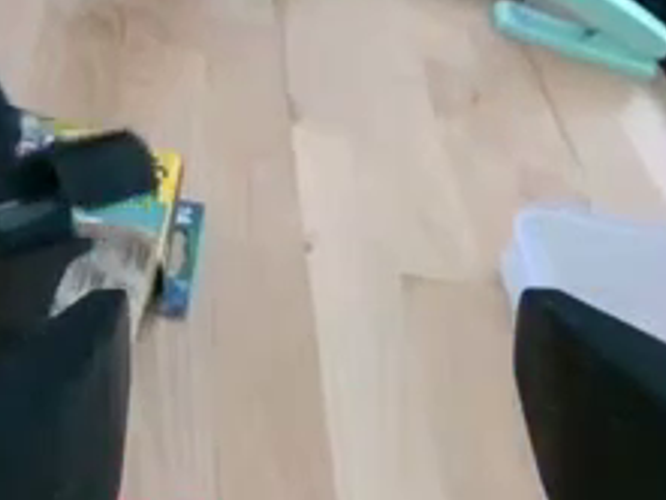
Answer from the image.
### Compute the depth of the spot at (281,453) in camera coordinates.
38.0 centimetres

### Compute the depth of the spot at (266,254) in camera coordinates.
45.0 centimetres

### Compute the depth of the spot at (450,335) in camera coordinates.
45.7 centimetres

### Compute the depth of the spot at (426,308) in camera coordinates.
46.2 centimetres

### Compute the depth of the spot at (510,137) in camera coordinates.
59.1 centimetres

